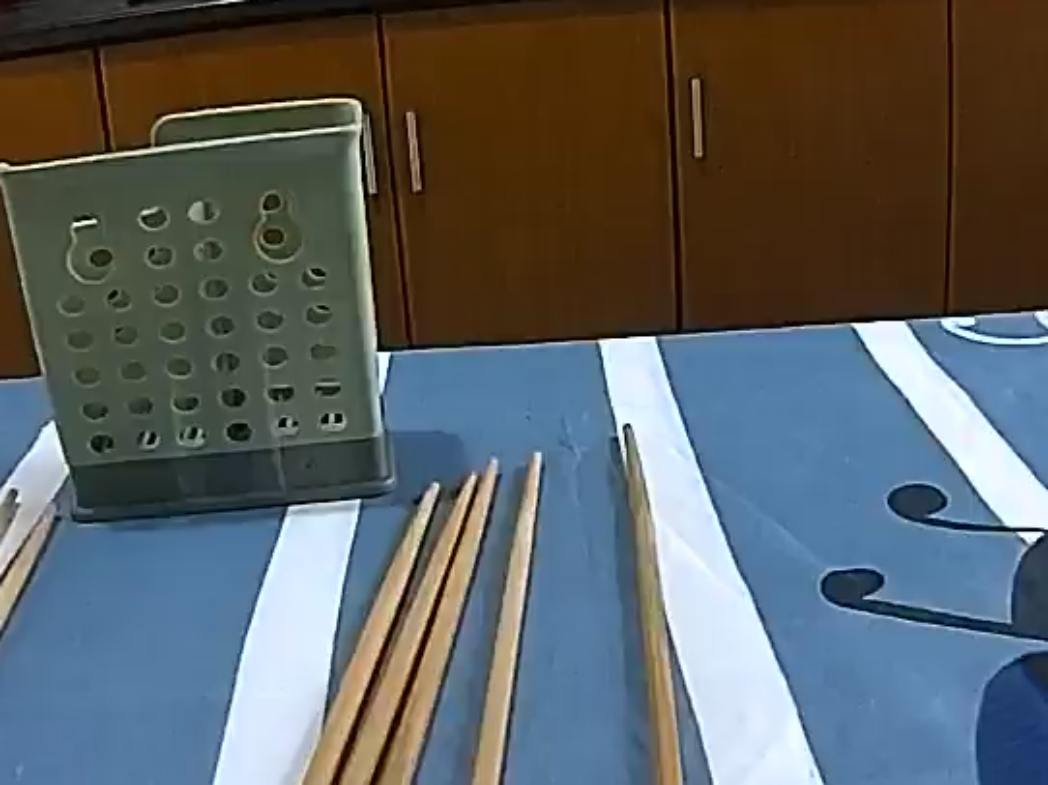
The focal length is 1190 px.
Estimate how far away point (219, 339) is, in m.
0.43
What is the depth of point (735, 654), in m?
0.34
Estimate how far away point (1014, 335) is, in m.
0.57
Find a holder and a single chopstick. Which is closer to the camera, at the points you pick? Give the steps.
Holder: at (217, 323), depth: about 42.6 cm
Single chopstick: at (656, 691), depth: about 32.0 cm
Depths: 32.0 < 42.6
Closer to the camera: single chopstick
